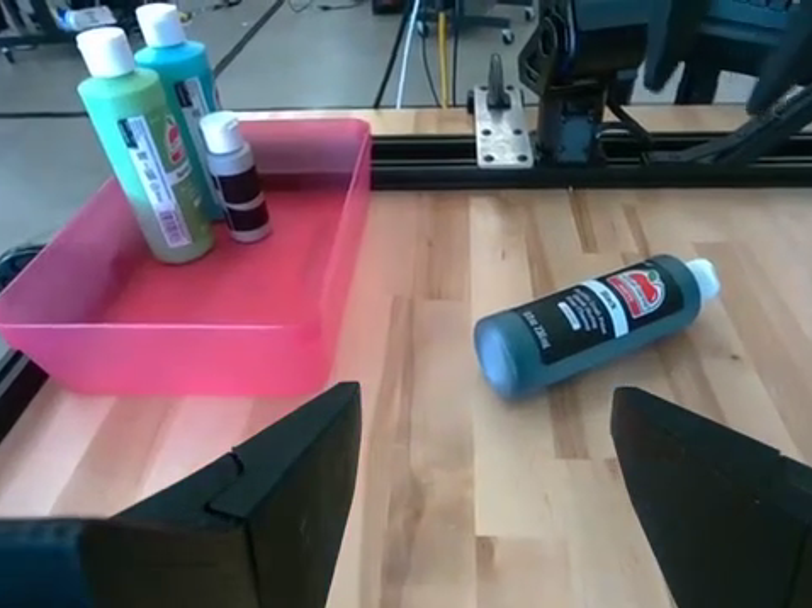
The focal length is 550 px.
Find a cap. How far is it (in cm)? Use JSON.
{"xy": [102, 41], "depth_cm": 33.4}
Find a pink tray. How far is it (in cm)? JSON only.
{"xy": [95, 308], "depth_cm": 37.8}
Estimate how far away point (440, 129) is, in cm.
58.8
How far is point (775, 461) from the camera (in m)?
0.073
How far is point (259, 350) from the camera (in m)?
0.296
